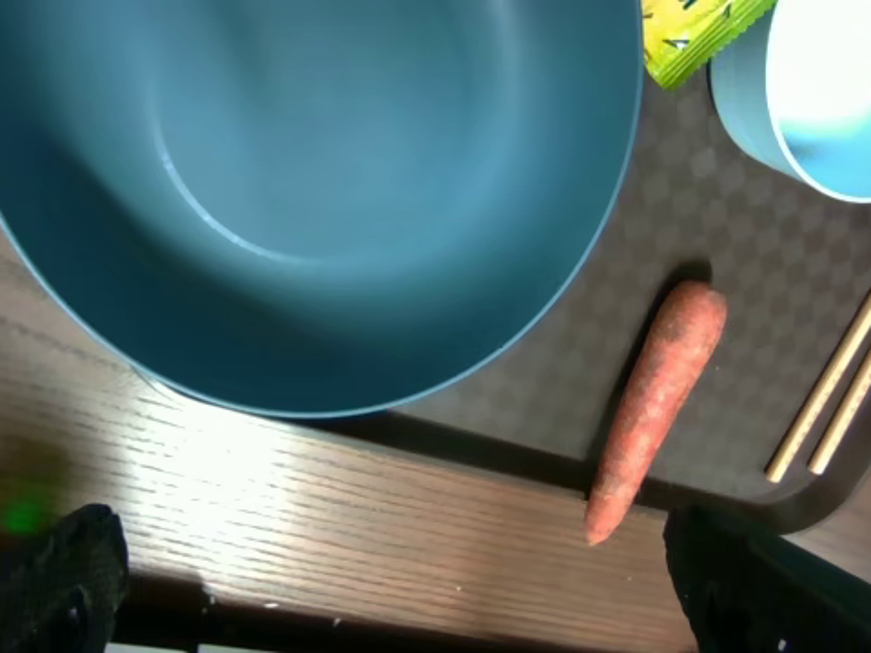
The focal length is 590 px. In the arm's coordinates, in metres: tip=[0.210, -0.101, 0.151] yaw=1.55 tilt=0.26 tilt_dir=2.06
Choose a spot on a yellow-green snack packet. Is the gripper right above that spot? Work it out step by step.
Yellow-green snack packet: at (690, 26)
Where the gripper would land: (304, 293)
Gap right in the image: about 0.134 m
Gap up in the image: about 0.097 m
Image right, in the arm's axes = (cos(yaw), sin(yaw)) = (cos(1.55), sin(1.55)) = (0.021, 1.000)
Image up, in the arm's axes = (-sin(yaw), cos(yaw)) = (-1.000, 0.021)
Move = gap right * image right + gap up * image up = 0.134 * (0.021, 1.000) + 0.097 * (-1.000, 0.021) = (-0.094, 0.136) m
Target = tip + move = (0.210, -0.101) + (-0.094, 0.136) = (0.116, 0.035) m
Distance to move = sqrt((-0.094)^2 + 0.136^2) = 0.165 m
Lined up (within 0.02 m)? 0.165 >= 0.02, so no
